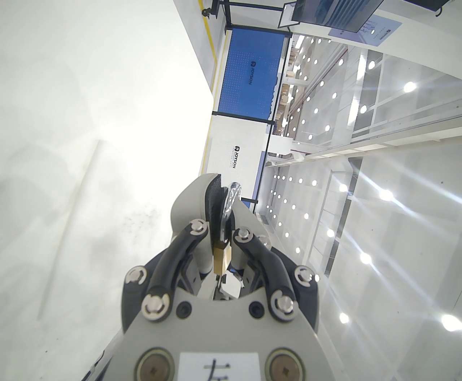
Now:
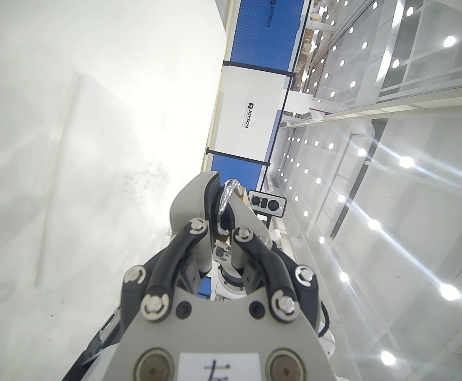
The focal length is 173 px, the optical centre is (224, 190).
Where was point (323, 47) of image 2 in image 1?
[299, 98]
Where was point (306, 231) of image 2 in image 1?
hidden
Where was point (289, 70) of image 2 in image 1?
[270, 118]
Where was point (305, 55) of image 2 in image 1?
[283, 105]
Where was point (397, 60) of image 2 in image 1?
[364, 106]
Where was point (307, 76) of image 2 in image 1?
[287, 122]
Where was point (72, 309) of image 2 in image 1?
[63, 350]
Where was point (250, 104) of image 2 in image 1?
[236, 147]
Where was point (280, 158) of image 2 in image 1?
[268, 195]
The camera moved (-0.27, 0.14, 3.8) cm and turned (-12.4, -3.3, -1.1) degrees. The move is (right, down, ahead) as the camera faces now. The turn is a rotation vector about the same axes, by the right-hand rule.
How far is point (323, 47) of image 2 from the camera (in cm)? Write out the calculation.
Same point in image 1: (299, 98)
Lens distortion: too large to triangulate
Estimated depth ≈ 502.9 cm
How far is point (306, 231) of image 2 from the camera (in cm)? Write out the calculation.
Same point in image 1: hidden, so can't triangulate
Estimated depth ≈ 583.0 cm
